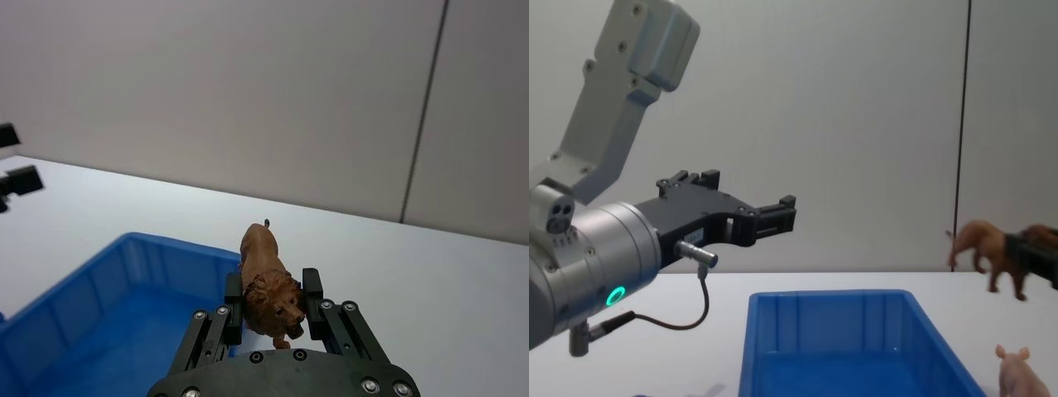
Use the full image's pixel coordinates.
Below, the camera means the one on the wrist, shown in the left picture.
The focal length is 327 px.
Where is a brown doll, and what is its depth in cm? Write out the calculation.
Pixel: (263, 259)
Edge pixels: (242, 288), (298, 283)
Size in the image = sqrt((298 - 242)^2 + (288 - 283)^2) = 56 px
True size ≈ 2.6 cm
Distance = focal length * true size / size in the image = 327 * 2.6 / 56 = 15.2 cm
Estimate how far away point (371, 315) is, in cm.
36.5
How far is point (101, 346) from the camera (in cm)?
32.6
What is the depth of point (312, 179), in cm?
56.7
